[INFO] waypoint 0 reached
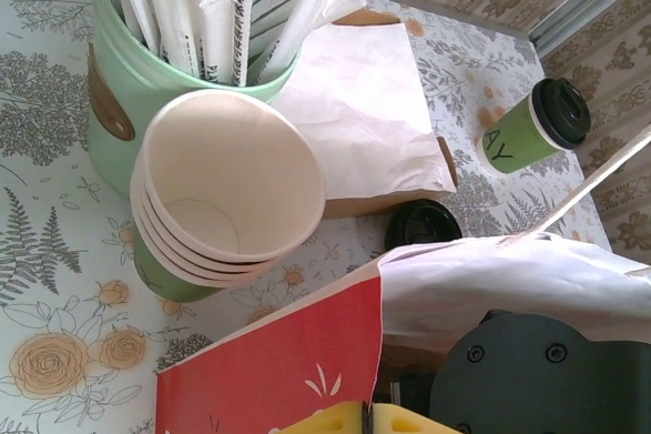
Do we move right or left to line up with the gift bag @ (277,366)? left
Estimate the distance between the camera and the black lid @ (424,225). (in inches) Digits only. 17.7
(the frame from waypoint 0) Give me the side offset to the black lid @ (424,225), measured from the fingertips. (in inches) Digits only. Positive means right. +2.6
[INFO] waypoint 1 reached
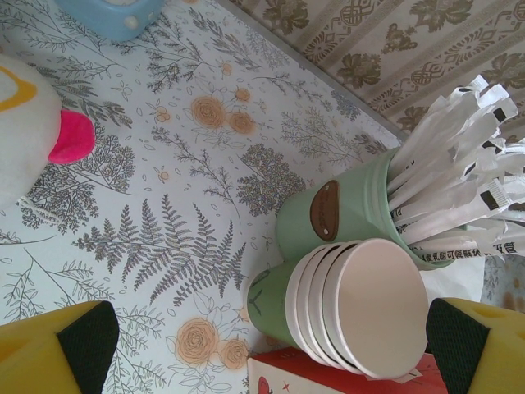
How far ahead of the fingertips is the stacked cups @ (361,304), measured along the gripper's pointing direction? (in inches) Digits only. 4.1
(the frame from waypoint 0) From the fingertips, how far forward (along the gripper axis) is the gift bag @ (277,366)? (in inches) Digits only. 1.7
